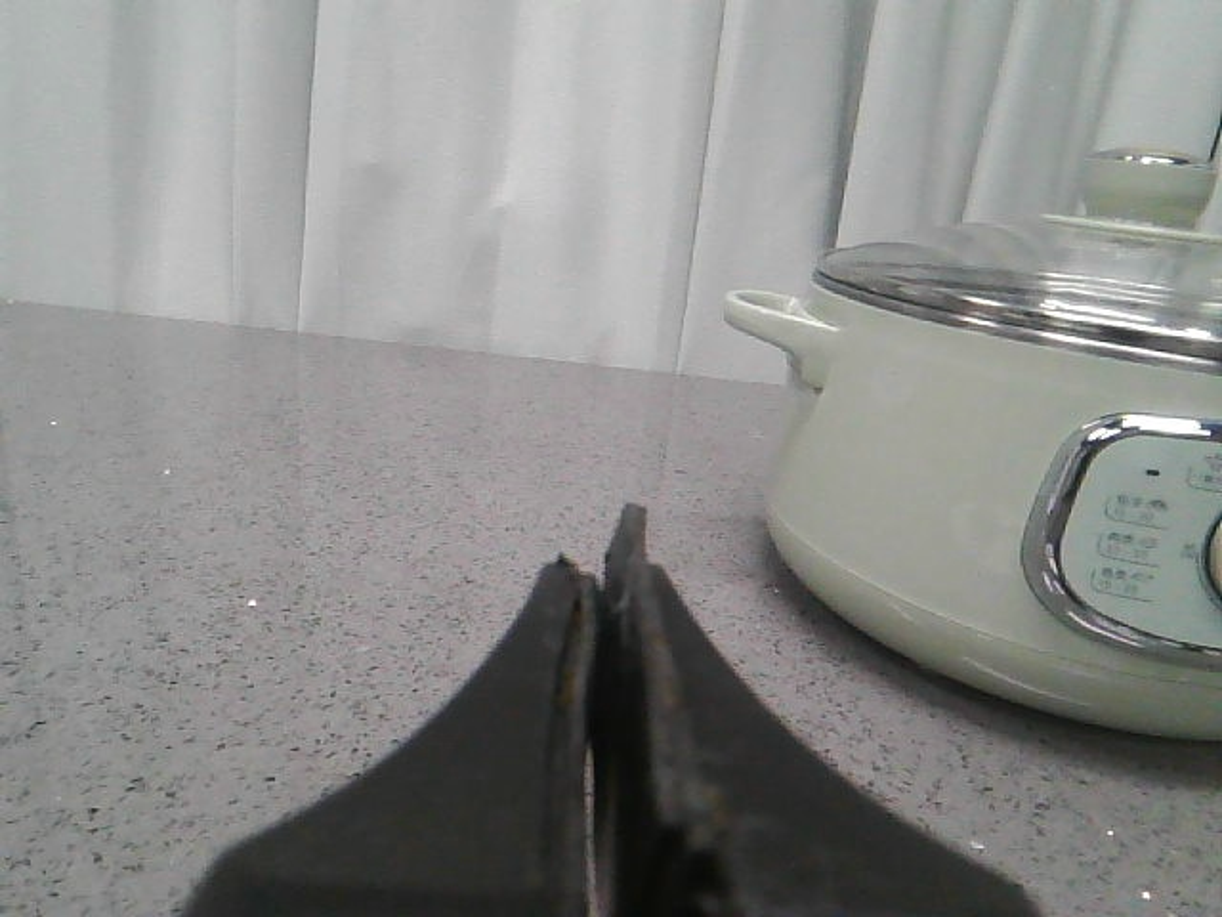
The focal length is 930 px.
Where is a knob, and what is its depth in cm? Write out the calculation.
Position in the image: (1146, 182)
Edge pixels: (1142, 222), (1151, 154)
Apparent span = √((1151 − 1142)² + (222 − 154)²) = 69 px
Real span ≈ 2.5 cm
Distance = focal length × real span / apparent span = 930 × 2.5 / 69 = 33.7 cm
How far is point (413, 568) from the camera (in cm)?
39.1
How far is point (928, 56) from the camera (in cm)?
72.4
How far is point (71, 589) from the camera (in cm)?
34.6
